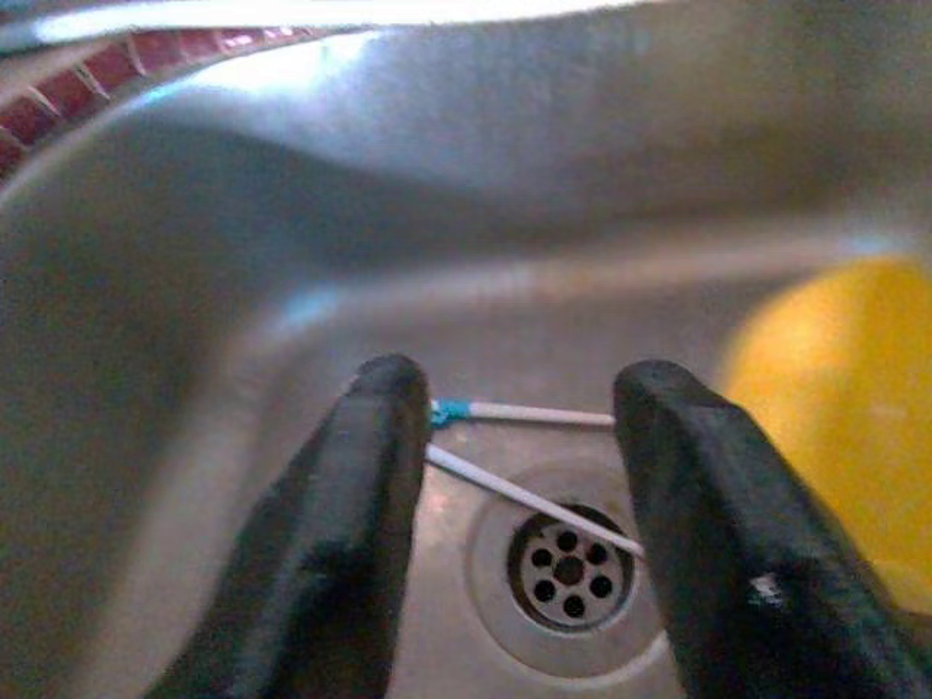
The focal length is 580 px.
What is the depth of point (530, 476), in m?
0.253
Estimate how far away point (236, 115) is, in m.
0.234
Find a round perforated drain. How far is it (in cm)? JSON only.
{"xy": [568, 578], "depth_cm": 23.4}
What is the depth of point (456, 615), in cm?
23.1
